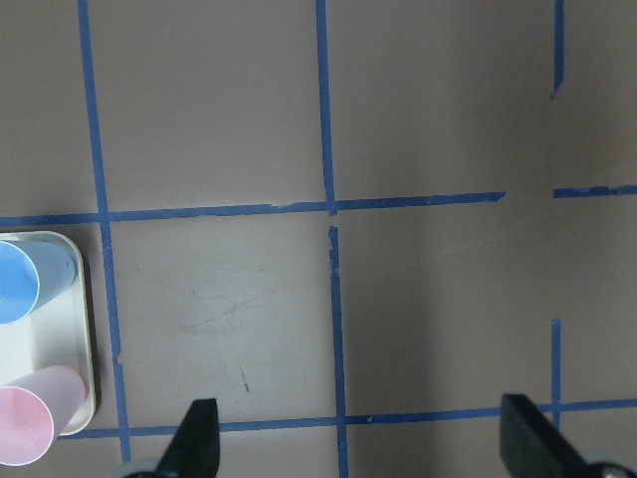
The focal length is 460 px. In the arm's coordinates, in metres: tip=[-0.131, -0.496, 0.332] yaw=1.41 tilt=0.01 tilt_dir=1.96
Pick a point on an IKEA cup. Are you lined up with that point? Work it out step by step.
IKEA cup: pixel (36, 269)
Spot straight below the gripper: (329, 263)
Error right in the picture ~ -0.261 m
Error up in the picture ~ 0.011 m
Picture right, in the arm's axes = (cos(yaw), sin(yaw)) = (cos(1.41), sin(1.41)) = (0.160, 0.987)
Picture up, in the arm's axes = (-sin(yaw), cos(yaw)) = (-0.987, 0.160)
Move = error right * picture right + error up * picture up = -0.261 * (0.160, 0.987) + 0.011 * (-0.987, 0.160) = (-0.053, -0.256) m
Target = tip + move = (-0.131, -0.496) + (-0.053, -0.256) = (-0.184, -0.752) m
Length of the move = sqrt((-0.053)**2 + (-0.256)**2) = 0.261 m
Lined up (within 0.02 m)? 0.261 >= 0.02, so no
